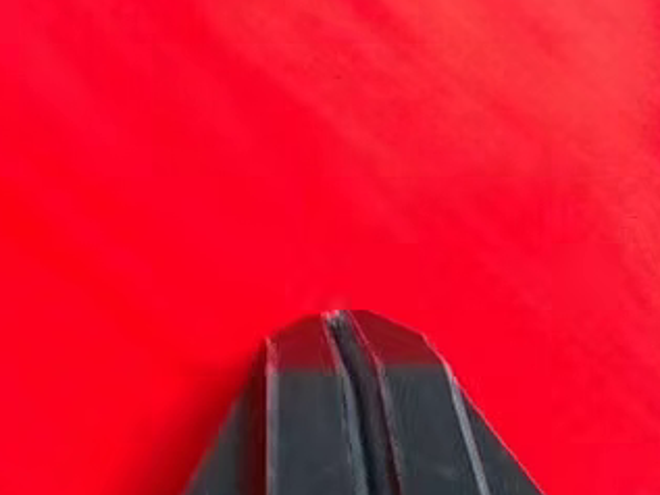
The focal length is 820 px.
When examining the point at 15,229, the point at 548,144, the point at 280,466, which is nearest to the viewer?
the point at 280,466

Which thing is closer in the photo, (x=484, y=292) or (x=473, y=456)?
(x=473, y=456)

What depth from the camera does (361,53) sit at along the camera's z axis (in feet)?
0.406

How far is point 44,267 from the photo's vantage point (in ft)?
0.304

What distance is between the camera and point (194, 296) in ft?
0.317

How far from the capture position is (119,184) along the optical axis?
0.330ft

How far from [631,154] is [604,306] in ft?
0.103

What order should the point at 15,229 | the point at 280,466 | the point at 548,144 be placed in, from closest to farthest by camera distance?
the point at 280,466 → the point at 15,229 → the point at 548,144

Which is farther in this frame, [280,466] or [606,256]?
[606,256]

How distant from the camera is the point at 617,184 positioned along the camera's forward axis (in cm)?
12.4

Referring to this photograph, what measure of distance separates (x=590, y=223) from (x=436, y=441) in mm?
61

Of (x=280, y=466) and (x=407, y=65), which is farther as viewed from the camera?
(x=407, y=65)

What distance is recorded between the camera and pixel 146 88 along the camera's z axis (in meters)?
0.108

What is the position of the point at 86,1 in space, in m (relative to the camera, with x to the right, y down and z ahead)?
(-0.034, -0.034, 0.113)

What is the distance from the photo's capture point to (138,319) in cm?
9.3

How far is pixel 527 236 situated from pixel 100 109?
0.194 ft

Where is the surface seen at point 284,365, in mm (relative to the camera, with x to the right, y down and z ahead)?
(-4, 11, 76)

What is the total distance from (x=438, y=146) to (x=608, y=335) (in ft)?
0.113

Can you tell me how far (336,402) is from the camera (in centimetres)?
7.0

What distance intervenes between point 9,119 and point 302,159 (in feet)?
0.124

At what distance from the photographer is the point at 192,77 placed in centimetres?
11.1

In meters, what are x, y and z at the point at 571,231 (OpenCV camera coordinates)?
(0.033, -0.002, 0.116)

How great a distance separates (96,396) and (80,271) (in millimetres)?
15
